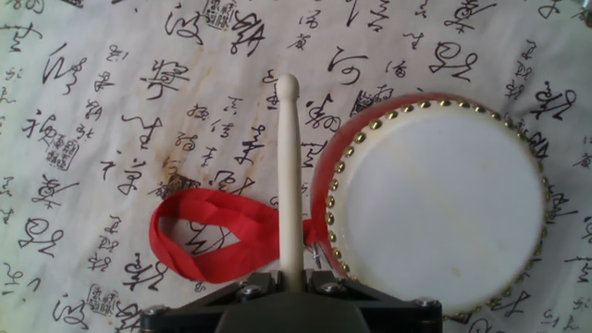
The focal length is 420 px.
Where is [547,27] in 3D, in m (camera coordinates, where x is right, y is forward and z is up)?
(0.232, 0.392, 0.126)

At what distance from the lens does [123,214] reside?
16.25 inches

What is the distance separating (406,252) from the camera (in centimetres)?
30.1

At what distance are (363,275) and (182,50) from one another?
10.51 inches

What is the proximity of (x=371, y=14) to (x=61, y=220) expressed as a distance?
1.190ft

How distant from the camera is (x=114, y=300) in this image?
41.5 cm

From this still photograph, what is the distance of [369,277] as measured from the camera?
30.3cm

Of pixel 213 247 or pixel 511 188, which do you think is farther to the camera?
pixel 213 247

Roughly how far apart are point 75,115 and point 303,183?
0.231m

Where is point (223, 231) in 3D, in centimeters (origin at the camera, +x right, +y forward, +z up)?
(-7.5, 41.5, -6.9)

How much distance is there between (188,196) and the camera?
0.404 meters

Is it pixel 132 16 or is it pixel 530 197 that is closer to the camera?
pixel 530 197

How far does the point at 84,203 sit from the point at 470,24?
1.343 feet

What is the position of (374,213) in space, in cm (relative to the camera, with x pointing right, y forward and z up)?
(5.4, 29.9, -3.6)

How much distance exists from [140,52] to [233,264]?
224mm

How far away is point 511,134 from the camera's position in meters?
0.299

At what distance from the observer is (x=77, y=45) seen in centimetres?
40.3

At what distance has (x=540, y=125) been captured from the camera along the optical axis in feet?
1.338

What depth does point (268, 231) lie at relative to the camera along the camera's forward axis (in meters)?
0.395

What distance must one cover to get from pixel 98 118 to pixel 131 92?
4.1 cm

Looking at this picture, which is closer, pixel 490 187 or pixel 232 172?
pixel 490 187
